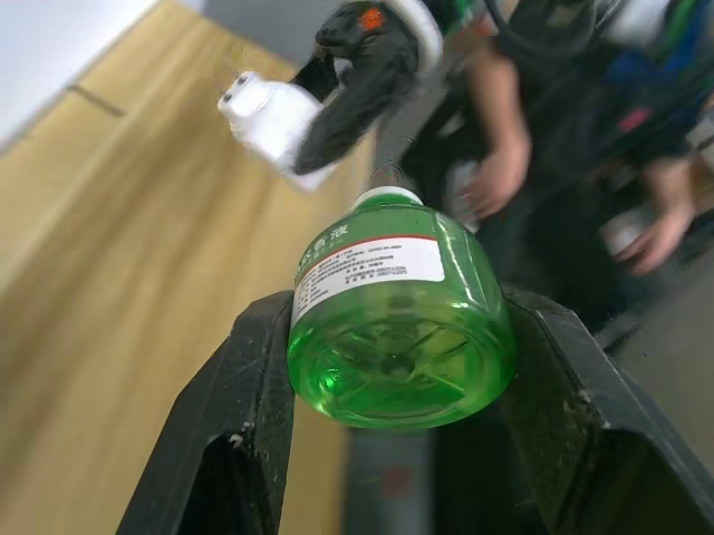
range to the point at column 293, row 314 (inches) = 3.3
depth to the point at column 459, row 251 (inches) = 3.3
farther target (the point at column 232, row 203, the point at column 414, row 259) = point at column 232, row 203
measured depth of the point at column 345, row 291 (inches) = 3.0
